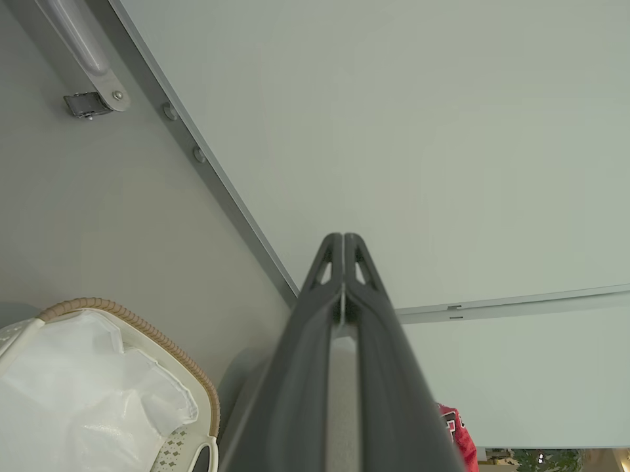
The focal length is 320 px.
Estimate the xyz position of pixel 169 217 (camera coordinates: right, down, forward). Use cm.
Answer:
(-28.8, -3.7, 65.0)

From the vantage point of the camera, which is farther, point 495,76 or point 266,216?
point 266,216

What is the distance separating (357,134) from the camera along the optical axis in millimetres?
586

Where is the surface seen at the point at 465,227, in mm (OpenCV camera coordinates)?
(327, -18, 672)

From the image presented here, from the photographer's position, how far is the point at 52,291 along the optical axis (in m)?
0.45

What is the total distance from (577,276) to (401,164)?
0.50m

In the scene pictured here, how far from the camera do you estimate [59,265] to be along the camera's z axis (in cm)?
45.9

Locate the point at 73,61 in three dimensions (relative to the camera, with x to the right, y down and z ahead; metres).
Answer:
(-0.394, -0.286, 0.516)

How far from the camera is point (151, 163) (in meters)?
0.63

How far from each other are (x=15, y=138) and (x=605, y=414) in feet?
5.61

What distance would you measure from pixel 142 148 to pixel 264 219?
0.29m

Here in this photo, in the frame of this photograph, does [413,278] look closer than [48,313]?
No

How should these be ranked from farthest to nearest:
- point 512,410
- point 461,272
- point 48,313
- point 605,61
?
point 512,410, point 461,272, point 605,61, point 48,313

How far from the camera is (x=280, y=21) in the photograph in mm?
488

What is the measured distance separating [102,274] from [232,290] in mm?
313

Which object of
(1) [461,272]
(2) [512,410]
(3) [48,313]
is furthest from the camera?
(2) [512,410]

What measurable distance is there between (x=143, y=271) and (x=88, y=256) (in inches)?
3.78

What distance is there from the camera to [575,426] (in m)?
1.11

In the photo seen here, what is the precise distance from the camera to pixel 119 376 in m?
0.44

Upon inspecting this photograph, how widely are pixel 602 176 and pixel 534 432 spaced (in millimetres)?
1164

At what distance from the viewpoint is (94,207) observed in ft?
1.70

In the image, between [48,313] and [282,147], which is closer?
[48,313]

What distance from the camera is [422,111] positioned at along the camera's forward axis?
1.751ft
